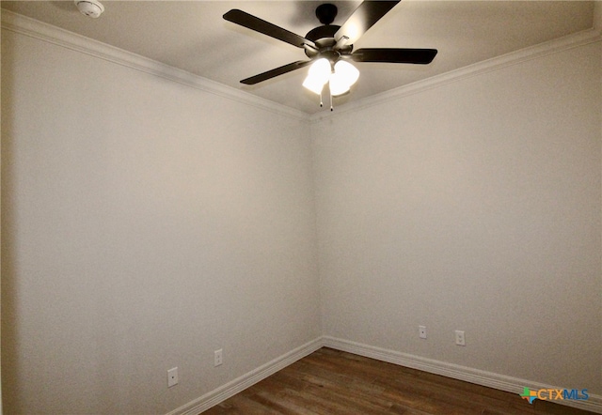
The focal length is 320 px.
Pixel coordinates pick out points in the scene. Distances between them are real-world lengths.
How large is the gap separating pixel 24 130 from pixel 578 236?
3561 mm

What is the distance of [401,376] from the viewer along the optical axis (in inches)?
112

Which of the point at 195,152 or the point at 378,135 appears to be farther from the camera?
the point at 378,135

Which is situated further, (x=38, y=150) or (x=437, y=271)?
(x=437, y=271)

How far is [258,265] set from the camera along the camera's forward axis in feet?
9.92

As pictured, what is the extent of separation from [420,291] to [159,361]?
222cm

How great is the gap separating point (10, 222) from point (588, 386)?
12.3ft

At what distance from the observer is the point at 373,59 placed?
185 centimetres

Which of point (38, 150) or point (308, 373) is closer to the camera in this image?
point (38, 150)

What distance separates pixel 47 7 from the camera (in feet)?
5.73

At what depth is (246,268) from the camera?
292cm

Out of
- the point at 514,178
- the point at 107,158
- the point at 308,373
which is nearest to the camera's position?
the point at 107,158

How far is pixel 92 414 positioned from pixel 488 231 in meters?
3.03

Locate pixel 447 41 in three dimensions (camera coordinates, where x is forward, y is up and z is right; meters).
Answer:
(2.30, 1.17, 1.03)

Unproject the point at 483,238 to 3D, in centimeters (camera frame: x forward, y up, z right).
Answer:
(265, -26, 149)

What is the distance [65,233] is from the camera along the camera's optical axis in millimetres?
1909

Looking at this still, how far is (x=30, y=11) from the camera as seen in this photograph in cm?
177

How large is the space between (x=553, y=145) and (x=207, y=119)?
2.67m

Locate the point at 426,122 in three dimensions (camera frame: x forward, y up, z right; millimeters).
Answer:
(2943, 772, 1138)

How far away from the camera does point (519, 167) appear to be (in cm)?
249

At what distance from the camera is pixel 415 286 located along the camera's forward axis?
3.01 m

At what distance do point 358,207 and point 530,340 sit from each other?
1.77 metres

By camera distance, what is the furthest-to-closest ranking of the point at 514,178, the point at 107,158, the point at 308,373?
the point at 308,373 → the point at 514,178 → the point at 107,158
